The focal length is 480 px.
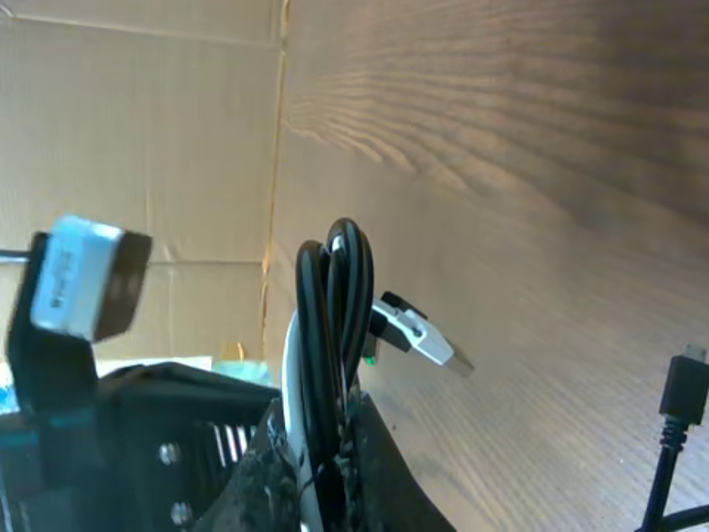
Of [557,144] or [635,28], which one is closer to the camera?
[635,28]

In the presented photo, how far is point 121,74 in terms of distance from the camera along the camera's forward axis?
712 mm

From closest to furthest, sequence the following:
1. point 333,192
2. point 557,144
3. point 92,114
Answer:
point 557,144 < point 333,192 < point 92,114

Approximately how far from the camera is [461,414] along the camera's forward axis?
0.318m

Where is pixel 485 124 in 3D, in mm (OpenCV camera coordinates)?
(77, -84, 293)

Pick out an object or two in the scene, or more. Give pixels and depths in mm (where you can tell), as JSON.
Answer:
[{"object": "silver plug", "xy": [423, 333]}, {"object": "cardboard wall", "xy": [138, 133], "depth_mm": 747}, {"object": "white strand", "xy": [291, 368]}]

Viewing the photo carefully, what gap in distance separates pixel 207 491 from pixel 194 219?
722mm

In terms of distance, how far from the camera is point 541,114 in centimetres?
25.1

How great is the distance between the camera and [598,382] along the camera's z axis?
8.67 inches

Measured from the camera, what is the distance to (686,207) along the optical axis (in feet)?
0.606

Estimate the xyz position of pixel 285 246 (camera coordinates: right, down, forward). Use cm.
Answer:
(-11.4, -3.3, 78.4)

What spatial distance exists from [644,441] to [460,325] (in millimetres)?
132

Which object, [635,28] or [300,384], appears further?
[635,28]

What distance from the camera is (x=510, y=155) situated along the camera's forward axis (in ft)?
0.893

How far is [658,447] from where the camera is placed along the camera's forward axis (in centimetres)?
19.5

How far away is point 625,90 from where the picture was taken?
0.207m

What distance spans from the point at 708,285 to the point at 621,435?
0.072 metres

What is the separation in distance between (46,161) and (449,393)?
717 millimetres
